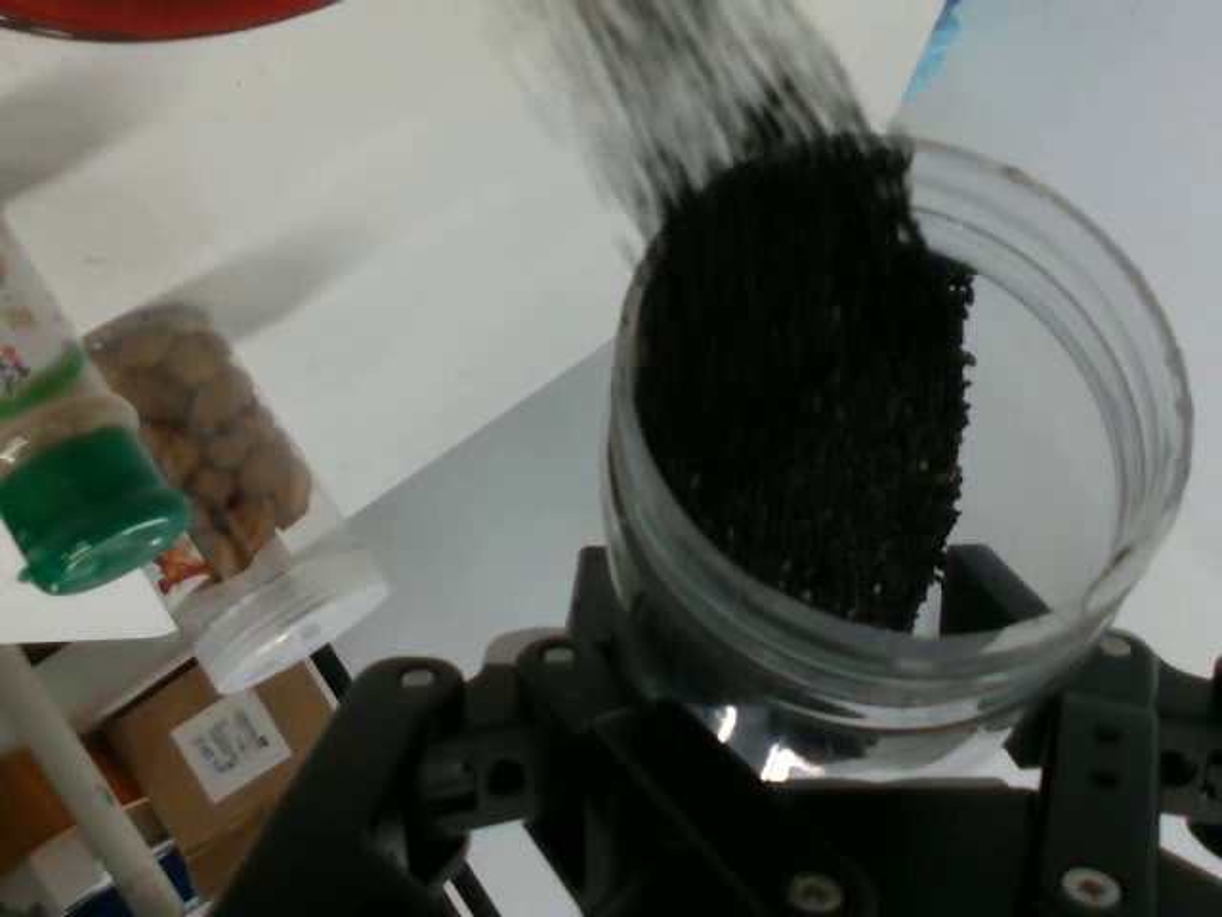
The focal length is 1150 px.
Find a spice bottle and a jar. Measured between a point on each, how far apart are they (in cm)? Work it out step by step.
Spice bottle: pixel (90, 511), depth ≈ 25.0 cm
Jar: pixel (270, 577), depth ≈ 36.9 cm
Difference across the image ≈ 2.7 cm
Depth difference = 36.9 - 25.0 = 11.9 cm
Total distance = √(difference across the image² + depth difference²) = √(2.7² + 11.9²) = 12.2 cm
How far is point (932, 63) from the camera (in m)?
0.91
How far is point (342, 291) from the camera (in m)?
0.47
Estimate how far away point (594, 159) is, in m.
0.51
